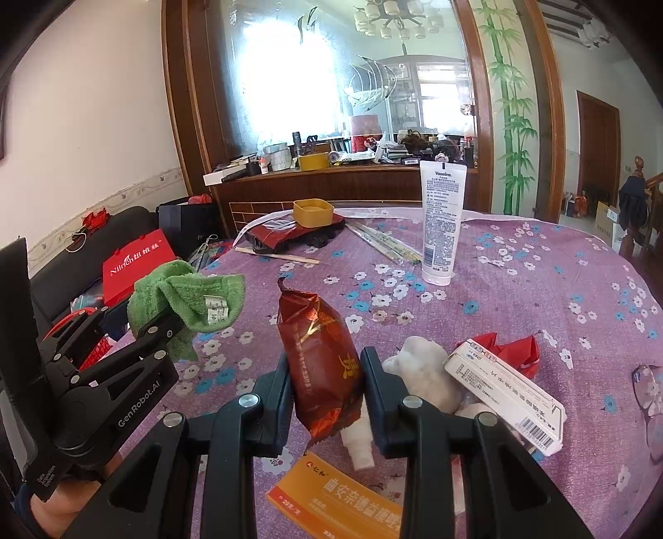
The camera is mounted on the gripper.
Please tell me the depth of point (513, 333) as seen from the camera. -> About 8.8 in from the camera.
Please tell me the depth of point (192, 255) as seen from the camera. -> About 44.0 in from the camera.
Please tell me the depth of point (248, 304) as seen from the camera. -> About 13.4 in from the camera.
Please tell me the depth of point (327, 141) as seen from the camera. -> About 33.9 in from the camera.
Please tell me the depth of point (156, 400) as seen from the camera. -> About 3.9 in from the camera.
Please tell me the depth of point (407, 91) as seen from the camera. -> About 26.2 in from the camera.
